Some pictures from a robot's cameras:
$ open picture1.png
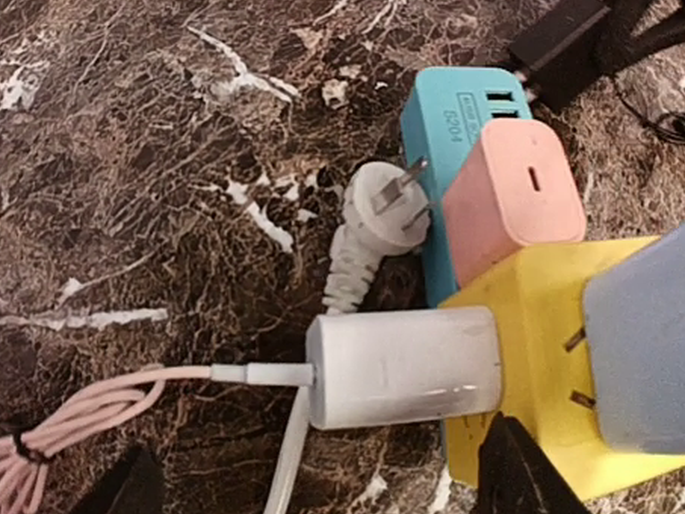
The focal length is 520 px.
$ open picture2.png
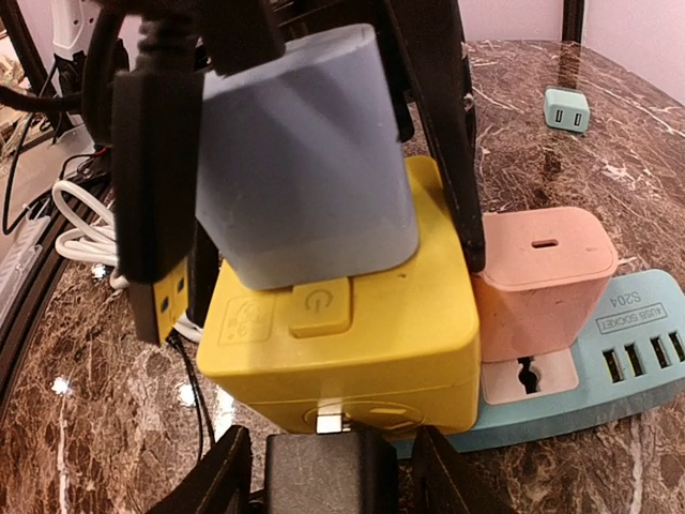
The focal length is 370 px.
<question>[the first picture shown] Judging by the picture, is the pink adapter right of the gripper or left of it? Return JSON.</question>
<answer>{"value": "right"}</answer>
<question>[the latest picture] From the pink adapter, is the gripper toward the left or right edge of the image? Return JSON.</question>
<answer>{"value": "left"}</answer>
